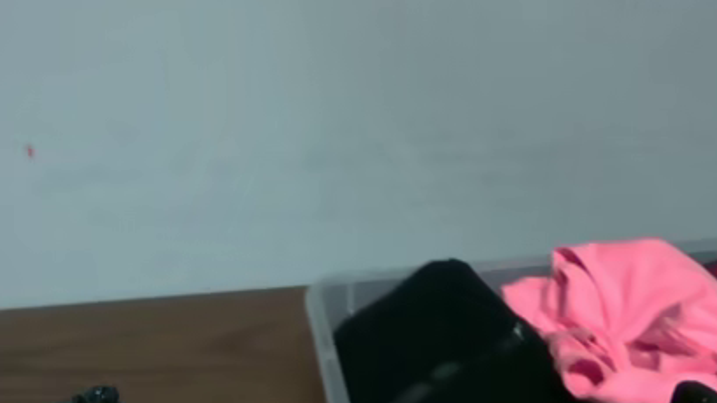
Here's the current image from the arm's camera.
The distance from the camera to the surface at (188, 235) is 617 millimeters.
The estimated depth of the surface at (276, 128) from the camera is 594 millimeters.
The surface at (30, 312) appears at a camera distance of 599 millimeters.
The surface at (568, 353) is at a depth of 295 millimeters.
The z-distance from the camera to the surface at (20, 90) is 543 millimeters.
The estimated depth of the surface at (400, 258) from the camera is 672 millimeters.
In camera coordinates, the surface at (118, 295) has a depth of 628 millimeters.
